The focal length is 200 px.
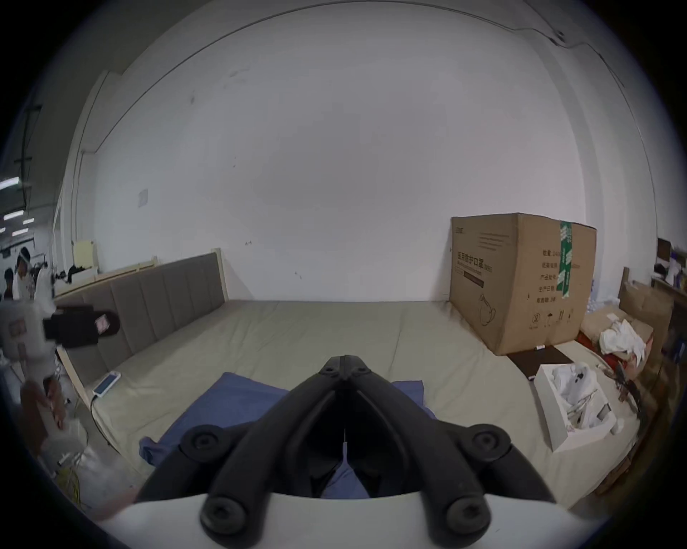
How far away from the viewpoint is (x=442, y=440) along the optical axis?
4.4 centimetres

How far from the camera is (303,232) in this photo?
117.2 centimetres

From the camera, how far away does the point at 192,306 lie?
97.5 cm

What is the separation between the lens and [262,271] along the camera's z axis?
1265 millimetres

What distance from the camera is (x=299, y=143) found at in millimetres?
1049

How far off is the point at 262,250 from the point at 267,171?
50.8 cm

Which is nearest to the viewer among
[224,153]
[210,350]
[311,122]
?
[210,350]

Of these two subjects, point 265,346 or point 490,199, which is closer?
point 265,346

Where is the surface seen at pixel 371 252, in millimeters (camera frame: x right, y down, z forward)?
(164, -130, 1148)

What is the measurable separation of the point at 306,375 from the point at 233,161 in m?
1.376

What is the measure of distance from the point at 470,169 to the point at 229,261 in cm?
166.5

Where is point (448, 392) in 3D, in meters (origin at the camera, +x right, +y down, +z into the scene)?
(0.287, 0.324, 0.447)

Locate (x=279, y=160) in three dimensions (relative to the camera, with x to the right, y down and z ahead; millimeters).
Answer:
(-393, -707, 1086)

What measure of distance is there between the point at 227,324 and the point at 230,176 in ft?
3.182

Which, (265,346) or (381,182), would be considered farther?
(381,182)

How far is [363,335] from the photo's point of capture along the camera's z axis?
808 millimetres

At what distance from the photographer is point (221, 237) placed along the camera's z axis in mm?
1252

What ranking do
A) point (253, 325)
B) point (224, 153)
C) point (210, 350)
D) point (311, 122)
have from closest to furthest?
1. point (210, 350)
2. point (253, 325)
3. point (311, 122)
4. point (224, 153)

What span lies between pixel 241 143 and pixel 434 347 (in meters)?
1.611

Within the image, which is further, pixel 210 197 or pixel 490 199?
pixel 210 197

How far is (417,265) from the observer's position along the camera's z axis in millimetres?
1130

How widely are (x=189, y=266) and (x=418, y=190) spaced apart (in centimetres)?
139.6

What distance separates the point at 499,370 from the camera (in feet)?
1.578
